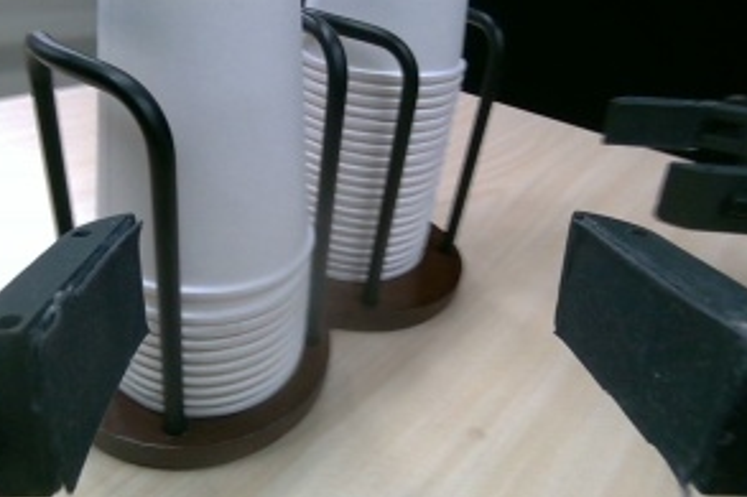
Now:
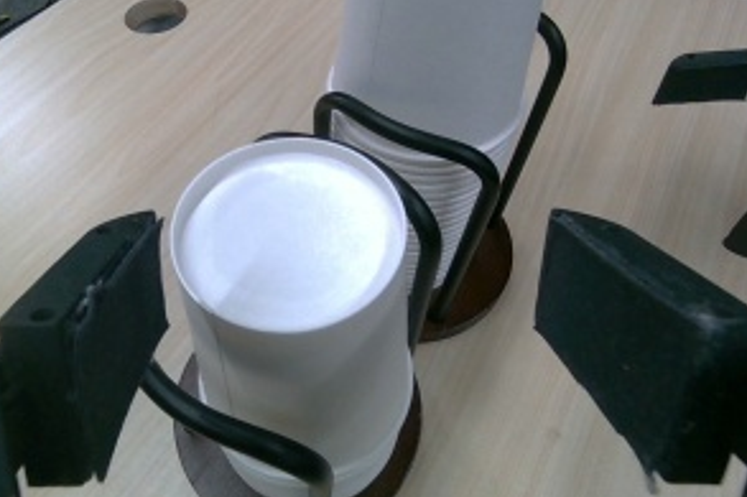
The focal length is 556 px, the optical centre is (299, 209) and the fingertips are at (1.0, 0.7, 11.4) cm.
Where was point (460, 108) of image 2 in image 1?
[398, 21]
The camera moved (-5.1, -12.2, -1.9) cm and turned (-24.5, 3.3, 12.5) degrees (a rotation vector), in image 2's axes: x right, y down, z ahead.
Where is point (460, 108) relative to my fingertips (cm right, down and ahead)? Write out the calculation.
Match in image 1: (398, 21)
Lens distortion: small
Without the rotation = (398, 21) rotated by (24.5, -3.3, -12.5) degrees = (303, -329)
Parallax in y = -329 - 108 = -437 px
Pixels from centre = -329 - 209 = -538 px
Depth = (focal length × move down - pixels from centre × move ahead) / parallax = (556 × (-12.2) - (-538) × (-1.9)) / (-437) = (-6783.2 - 1022.2) / (-437) = -7805.4 / (-437) = 17.9 cm
Right of the camera = (x - centre x) × depth / focal length = (460 - 299) × 17.9 / 556 = 5.2 cm
Down from the camera = (y - centre y) × depth / focal length = (108 - 209) × 17.9 / 556 = -3.3 cm
From the fingertips = (right, down, depth) - fingertips = (5.2, -3.3, 17.9) - (1.0, 0.7, 11.4) = (4.2, -4.0, 6.5) cm
Between the fingers? no
